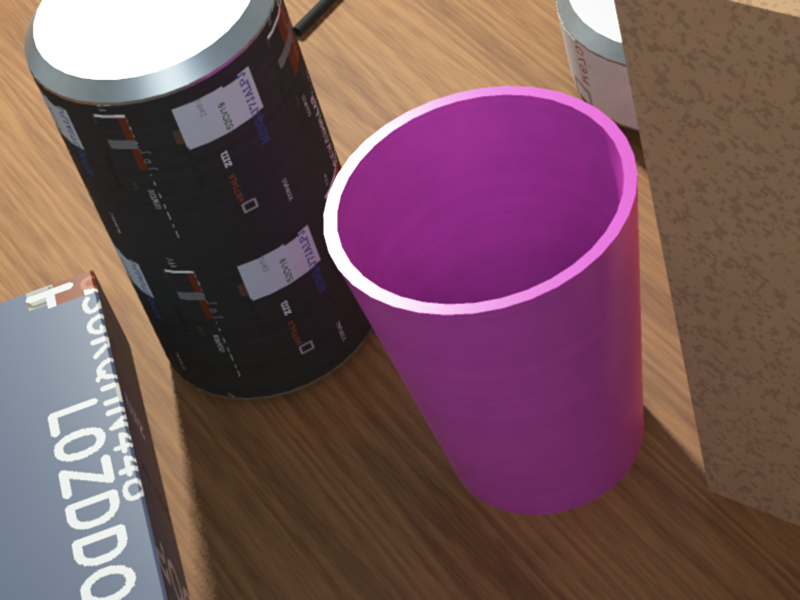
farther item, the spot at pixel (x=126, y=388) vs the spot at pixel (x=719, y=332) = The spot at pixel (x=126, y=388)
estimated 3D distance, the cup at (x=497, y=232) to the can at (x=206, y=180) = 3 inches
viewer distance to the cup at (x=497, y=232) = 21 inches
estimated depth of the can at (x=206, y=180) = 20 inches
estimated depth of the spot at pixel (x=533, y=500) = 20 inches
